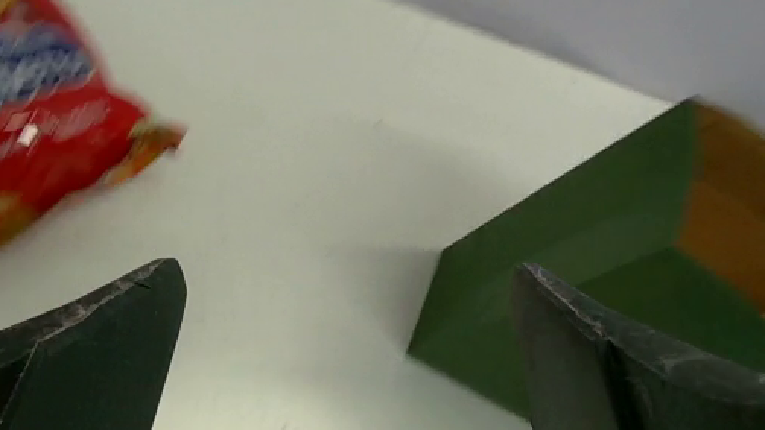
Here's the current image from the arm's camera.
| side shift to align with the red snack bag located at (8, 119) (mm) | left 204 |
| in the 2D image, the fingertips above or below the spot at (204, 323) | above |
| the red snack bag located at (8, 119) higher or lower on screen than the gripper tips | higher |
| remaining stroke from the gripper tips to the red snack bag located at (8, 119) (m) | 0.18 |
